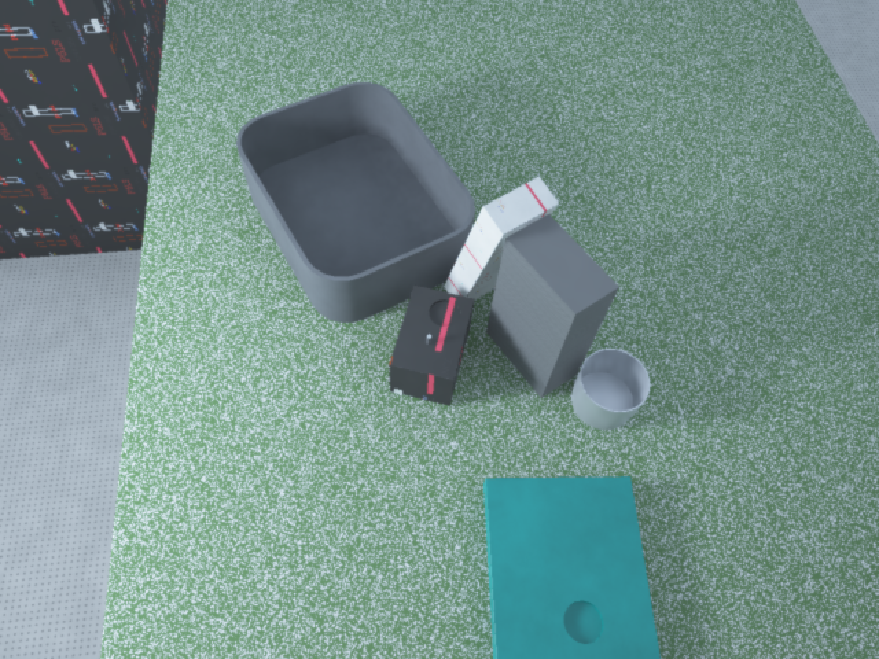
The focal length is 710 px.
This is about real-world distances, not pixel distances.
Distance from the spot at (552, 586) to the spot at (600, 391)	22.4 cm
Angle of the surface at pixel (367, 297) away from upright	0°
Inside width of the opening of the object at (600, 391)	7.1 cm
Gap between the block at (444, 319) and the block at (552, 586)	9.4 cm
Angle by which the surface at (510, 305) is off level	90°
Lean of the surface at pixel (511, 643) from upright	90°
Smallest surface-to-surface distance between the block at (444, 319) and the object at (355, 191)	2.3 cm
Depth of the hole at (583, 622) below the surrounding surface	0.6 cm
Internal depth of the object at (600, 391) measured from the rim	5.0 cm
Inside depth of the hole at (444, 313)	0.4 cm
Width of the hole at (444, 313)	3.4 cm
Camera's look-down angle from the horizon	60°
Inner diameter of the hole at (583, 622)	3.7 cm
